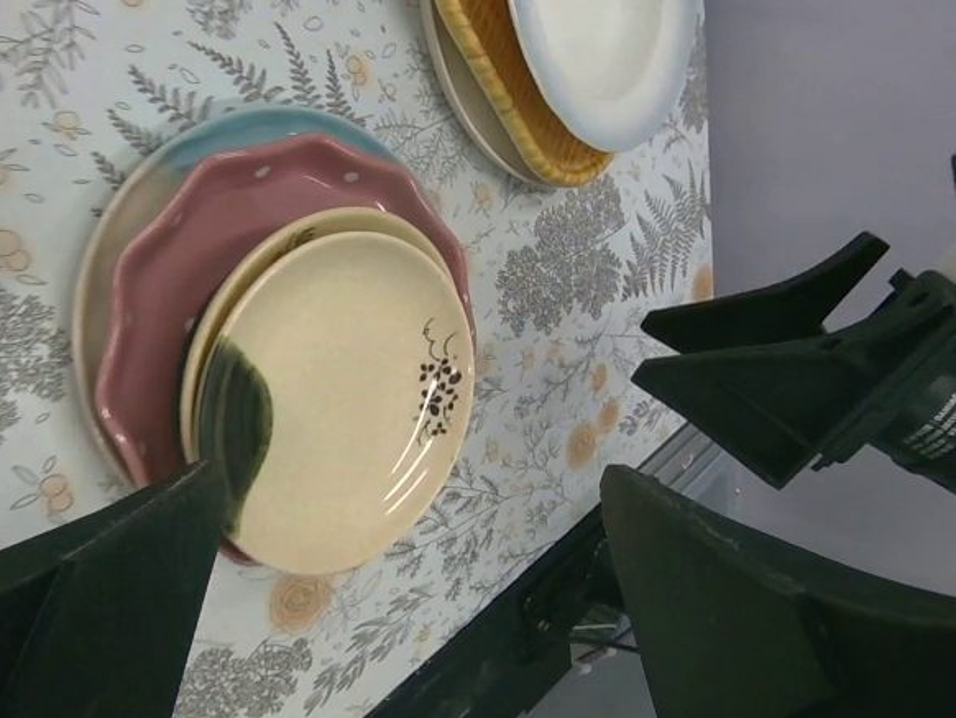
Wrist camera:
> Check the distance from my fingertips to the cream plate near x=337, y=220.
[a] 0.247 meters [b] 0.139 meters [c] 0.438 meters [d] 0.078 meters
[b]
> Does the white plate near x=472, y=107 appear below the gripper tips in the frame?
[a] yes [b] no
[b]
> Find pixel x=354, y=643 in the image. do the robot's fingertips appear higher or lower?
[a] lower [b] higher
[b]
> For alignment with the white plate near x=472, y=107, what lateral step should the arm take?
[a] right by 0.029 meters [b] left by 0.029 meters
[a]
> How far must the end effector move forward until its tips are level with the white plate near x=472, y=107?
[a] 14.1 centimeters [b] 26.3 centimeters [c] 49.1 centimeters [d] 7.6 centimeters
[b]
